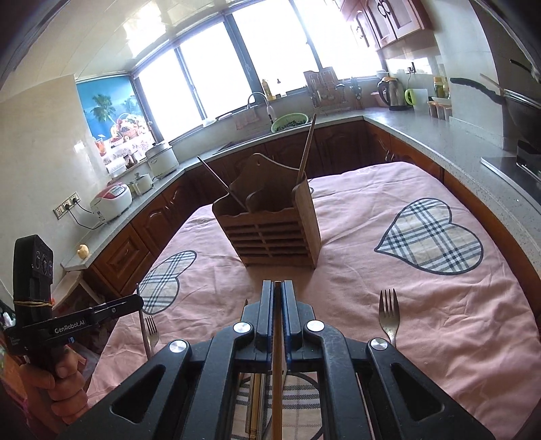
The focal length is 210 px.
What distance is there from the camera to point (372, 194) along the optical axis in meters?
0.409

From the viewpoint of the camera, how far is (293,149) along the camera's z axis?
1.258 m

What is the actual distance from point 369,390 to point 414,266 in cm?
25.0

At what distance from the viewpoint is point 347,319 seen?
226 mm

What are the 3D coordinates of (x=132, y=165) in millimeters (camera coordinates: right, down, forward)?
(-1273, -592, 1478)

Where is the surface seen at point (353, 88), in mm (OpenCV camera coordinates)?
(608, -1096, 1236)

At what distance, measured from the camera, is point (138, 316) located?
13.13 inches

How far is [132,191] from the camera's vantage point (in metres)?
1.271

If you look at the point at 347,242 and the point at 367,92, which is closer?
the point at 347,242

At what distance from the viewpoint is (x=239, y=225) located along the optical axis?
310 mm

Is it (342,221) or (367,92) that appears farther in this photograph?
(367,92)

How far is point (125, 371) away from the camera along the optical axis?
0.228 meters

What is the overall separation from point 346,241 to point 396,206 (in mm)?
135

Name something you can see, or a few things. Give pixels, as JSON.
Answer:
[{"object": "pale wooden chopstick", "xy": [277, 372]}]

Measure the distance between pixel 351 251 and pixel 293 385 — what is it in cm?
21.5

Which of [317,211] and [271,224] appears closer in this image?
[271,224]

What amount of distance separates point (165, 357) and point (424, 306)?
0.259 metres

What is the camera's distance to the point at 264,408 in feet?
0.542
